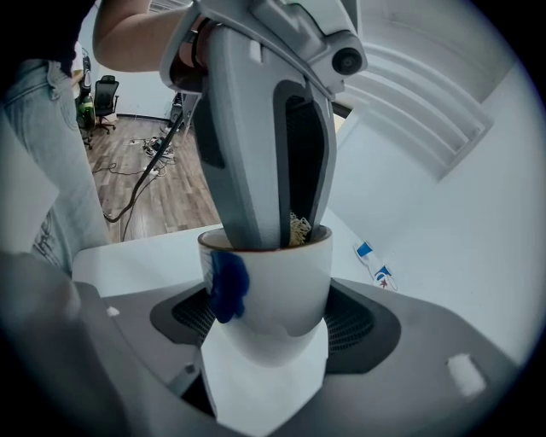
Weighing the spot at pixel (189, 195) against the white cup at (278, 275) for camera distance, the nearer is the white cup at (278, 275).
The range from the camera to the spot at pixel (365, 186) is 1.04 meters.
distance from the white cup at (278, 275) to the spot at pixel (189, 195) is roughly 1.71 meters
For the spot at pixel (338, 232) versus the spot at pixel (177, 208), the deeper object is the spot at pixel (177, 208).
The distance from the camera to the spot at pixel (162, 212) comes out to 1.05 meters.
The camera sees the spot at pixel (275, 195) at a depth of 0.04 meters.
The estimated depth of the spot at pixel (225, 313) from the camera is 0.06 meters.
